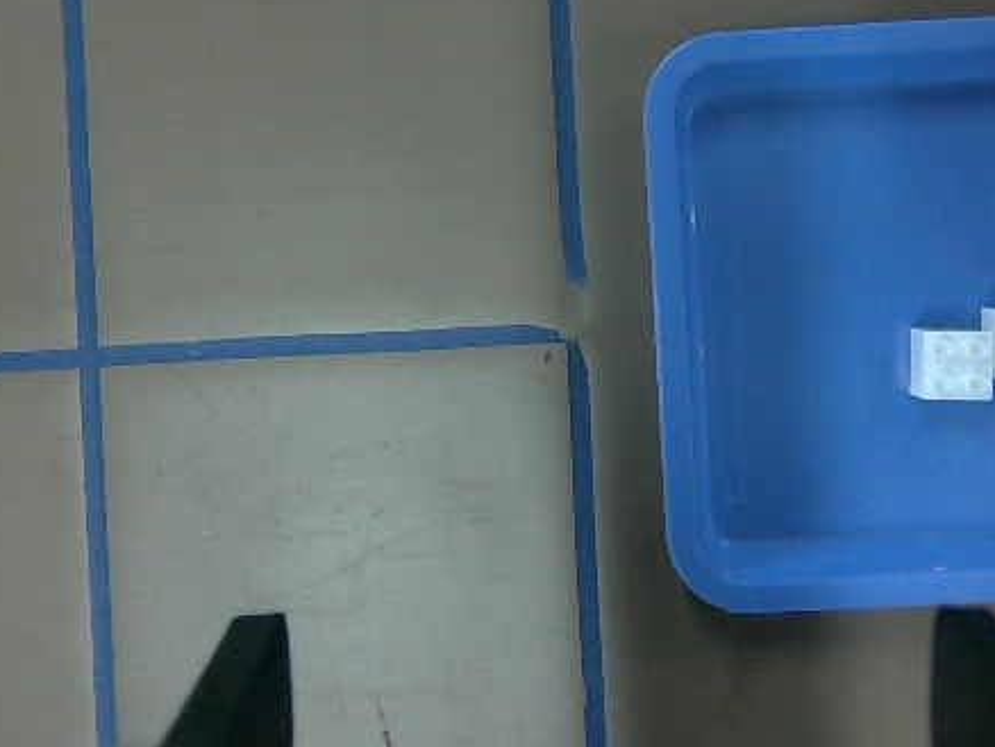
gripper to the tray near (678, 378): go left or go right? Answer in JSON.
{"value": "right"}
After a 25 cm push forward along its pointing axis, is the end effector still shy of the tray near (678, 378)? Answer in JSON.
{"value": true}
